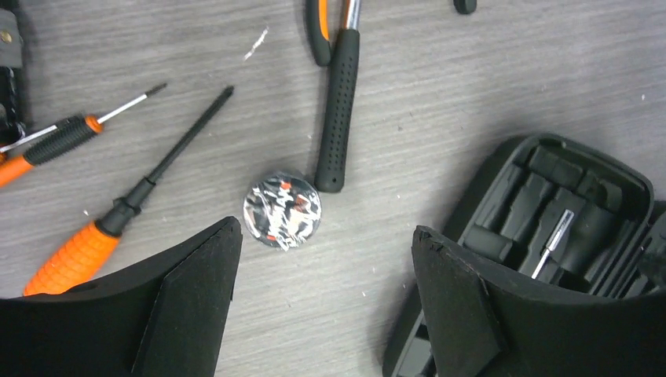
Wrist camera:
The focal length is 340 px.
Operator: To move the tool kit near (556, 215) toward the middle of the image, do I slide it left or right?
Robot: Left.
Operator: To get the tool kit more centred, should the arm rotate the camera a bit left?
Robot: No.
